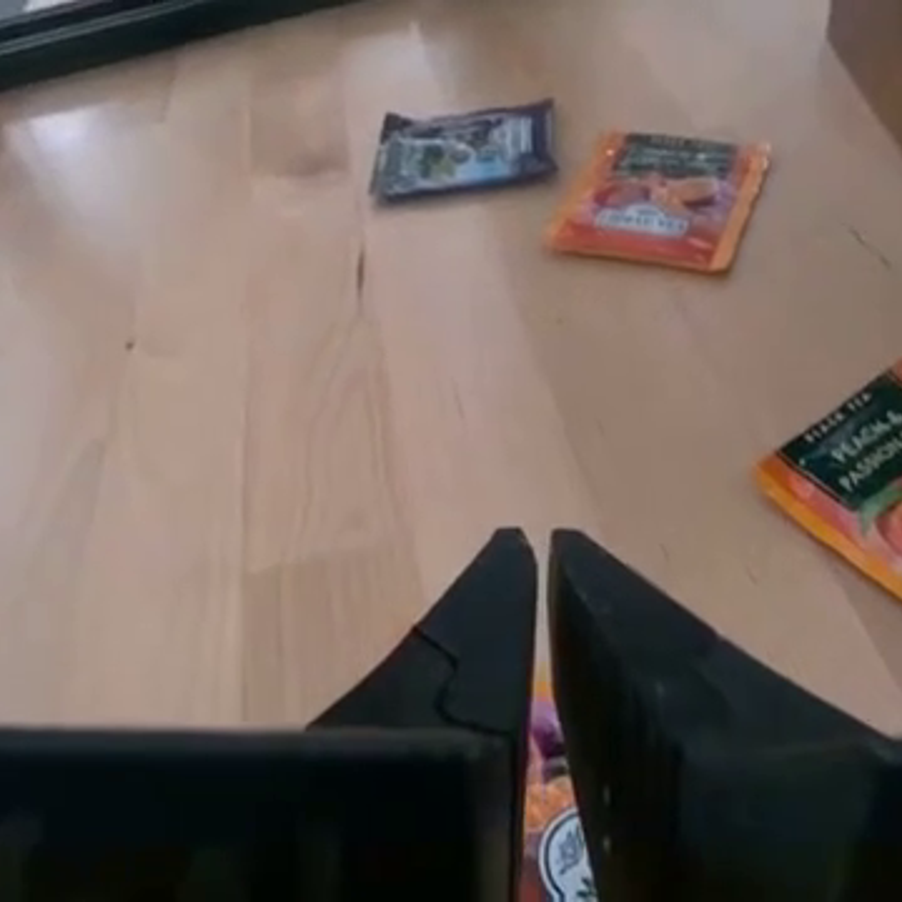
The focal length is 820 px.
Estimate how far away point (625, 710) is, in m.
0.074
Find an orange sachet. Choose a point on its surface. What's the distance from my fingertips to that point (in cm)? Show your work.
Where the fingertips would meet: pixel (539, 587), depth ≈ 10.9 cm
Orange sachet: pixel (657, 204), depth ≈ 28.8 cm
Forward = object depth - fingertip depth = 28.8 - 10.9 = 17.9 cm
Right of the fingertips ≈ 5.9 cm
Down from the fingertips ≈ -10.5 cm
Straight-line distance = sqrt(forward^2 + right^2 + down^2) = sqrt(17.9^2 + 5.9^2 + (-10.5)^2) = 21.6 cm
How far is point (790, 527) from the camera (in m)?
0.195
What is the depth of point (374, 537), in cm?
21.5
